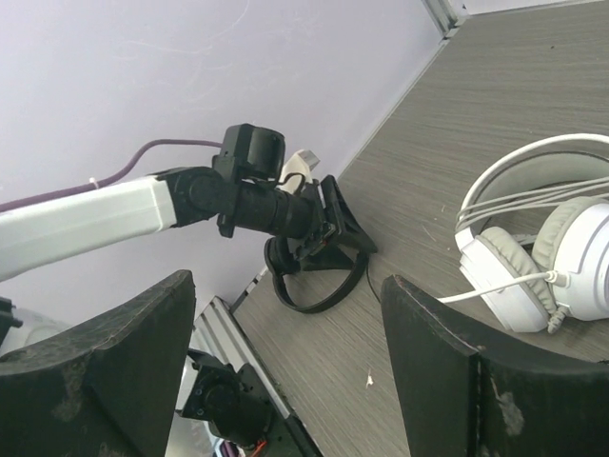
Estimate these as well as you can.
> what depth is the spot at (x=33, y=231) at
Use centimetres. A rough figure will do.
About 36 centimetres.
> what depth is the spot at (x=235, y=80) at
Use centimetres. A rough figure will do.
About 70 centimetres.
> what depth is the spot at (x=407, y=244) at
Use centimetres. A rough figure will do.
About 57 centimetres.
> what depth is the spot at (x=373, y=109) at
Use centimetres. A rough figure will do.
About 85 centimetres.
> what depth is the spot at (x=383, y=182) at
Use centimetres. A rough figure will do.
About 67 centimetres.
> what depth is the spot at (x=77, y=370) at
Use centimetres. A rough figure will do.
About 7 centimetres.
